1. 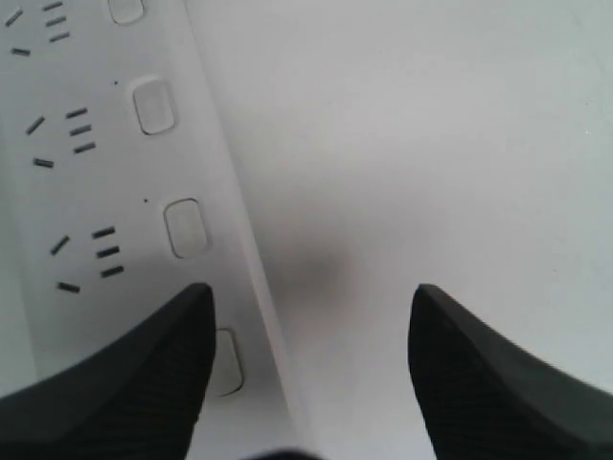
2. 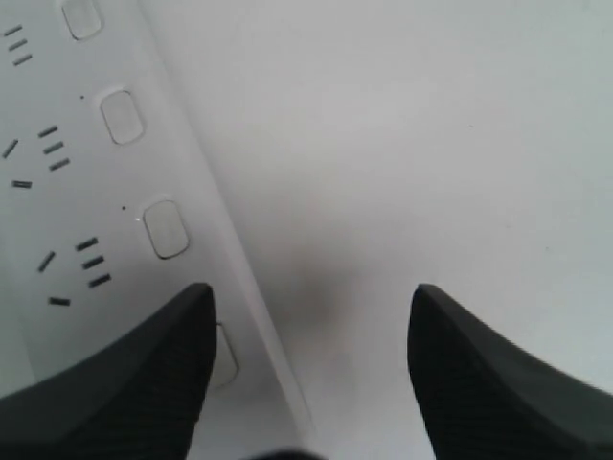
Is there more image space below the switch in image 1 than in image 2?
yes

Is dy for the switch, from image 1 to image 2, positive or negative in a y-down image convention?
positive

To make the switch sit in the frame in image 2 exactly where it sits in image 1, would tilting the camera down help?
yes

